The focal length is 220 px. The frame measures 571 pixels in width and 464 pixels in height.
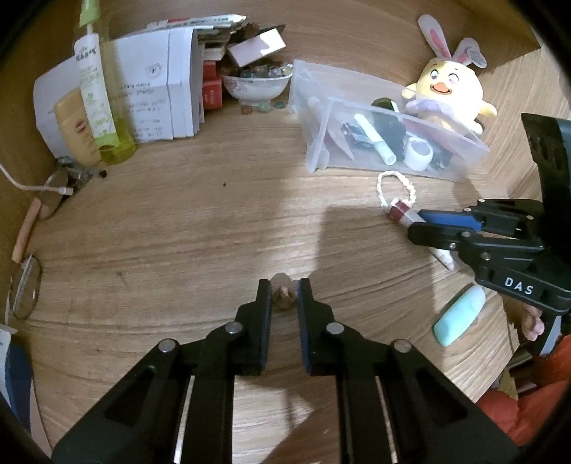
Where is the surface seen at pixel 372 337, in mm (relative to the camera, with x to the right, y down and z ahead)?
(56, 68, 120)

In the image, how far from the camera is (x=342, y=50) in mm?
292

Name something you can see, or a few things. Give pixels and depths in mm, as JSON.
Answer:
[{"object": "mint tube", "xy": [460, 314], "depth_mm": 117}, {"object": "yellow plush chick", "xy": [447, 93], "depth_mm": 262}]

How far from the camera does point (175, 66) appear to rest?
14.8cm

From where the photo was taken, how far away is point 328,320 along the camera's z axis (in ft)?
0.282

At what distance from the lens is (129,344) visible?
0.098 m

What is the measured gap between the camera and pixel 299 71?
0.214m

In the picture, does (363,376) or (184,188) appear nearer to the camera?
(363,376)

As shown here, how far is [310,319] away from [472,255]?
10.9cm

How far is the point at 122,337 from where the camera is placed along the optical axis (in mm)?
100

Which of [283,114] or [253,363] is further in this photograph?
[283,114]

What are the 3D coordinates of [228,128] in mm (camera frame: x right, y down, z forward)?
(-70, -126, 244)

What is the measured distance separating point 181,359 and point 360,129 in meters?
0.204

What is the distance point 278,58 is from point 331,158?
0.817 ft

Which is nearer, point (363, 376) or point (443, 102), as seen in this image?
point (363, 376)

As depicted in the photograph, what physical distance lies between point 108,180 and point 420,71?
1.989ft

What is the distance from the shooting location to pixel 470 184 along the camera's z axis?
0.835 ft

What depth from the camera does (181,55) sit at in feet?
0.461
